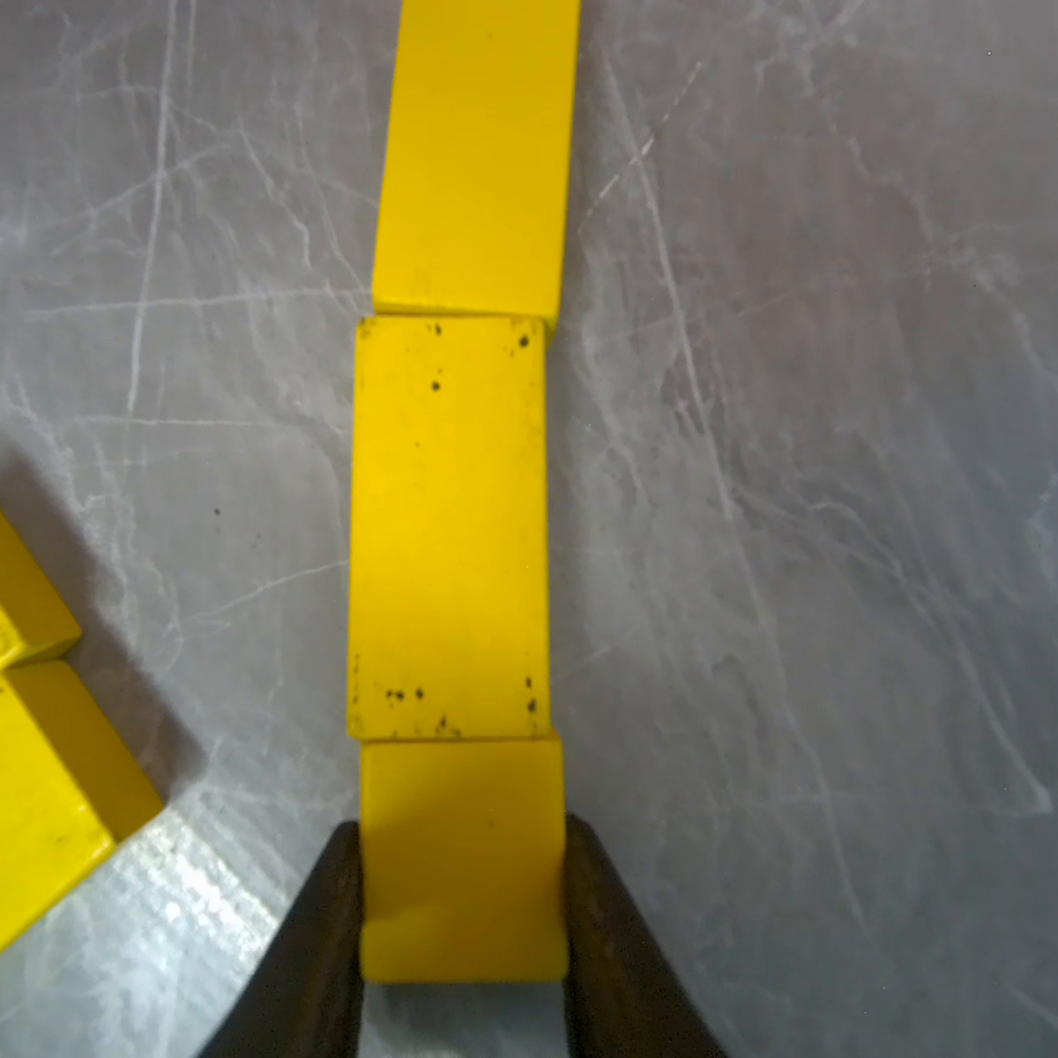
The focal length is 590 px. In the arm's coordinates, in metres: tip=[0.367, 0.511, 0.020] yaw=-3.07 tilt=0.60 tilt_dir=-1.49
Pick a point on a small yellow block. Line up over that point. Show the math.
Small yellow block: at (463, 806)
Spot straight below the gripper: (469, 855)
Error right in the picture ≈ -0.001 m
Error up in the picture ≈ 0.010 m
Picture right, in the arm's axes = (cos(yaw), sin(yaw)) = (cos(-3.07), sin(-3.07)) = (-0.997, -0.072)
Picture up, in the arm's axes = (-sin(yaw), cos(yaw)) = (0.072, -0.997)
Move = error right * picture right + error up * picture up = -0.001 * (-0.997, -0.072) + 0.010 * (0.072, -0.997) = (0.002, -0.010) m
New position = tip + move = (0.367, 0.511) + (0.002, -0.010) = (0.369, 0.501) m
Length of the move = sqrt(0.002^2 + (-0.010)^2) = 0.010 m
Lined up before moving (within 0.02 m)? 0.010 < 0.02, so yes
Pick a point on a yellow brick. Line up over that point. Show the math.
Yellow brick: at (487, 60)
Spot straight below the gripper: (469, 855)
Error right in the picture ≈ 0.002 m
Error up in the picture ≈ 0.126 m
Picture right, in the arm's axes = (cos(yaw), sin(yaw)) = (cos(-3.07), sin(-3.07)) = (-0.997, -0.072)
Picture up, in the arm's axes = (-sin(yaw), cos(yaw)) = (0.072, -0.997)
Move = error right * picture right + error up * picture up = 0.002 * (-0.997, -0.072) + 0.126 * (0.072, -0.997) = (0.007, -0.126) m
New position = tip + move = (0.367, 0.511) + (0.007, -0.126) = (0.374, 0.385) m
Length of the move = sqrt(0.007^2 + (-0.126)^2) = 0.126 m
Lined up before moving (within 0.02 m)? 0.126 >= 0.02, so no
